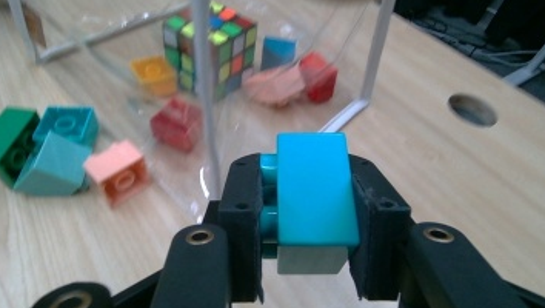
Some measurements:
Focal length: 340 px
- depth to pixel <227, 97>: 30.5 centimetres.
- pixel <227, 97> distance from pixel <417, 271>: 26.2 centimetres.
- pixel <247, 296>/pixel <170, 60> farther from lens: Pixel <170, 60>.
- depth reading for pixel <208, 51>: 12.0 centimetres.
- pixel <324, 20> distance from lens: 42.0 centimetres.
- pixel <417, 271> range from camera: 6.2 centimetres.
- lens-to-pixel <397, 279> distance: 7.2 centimetres.
- distance pixel <397, 279> to pixel <208, 51>: 9.4 centimetres.
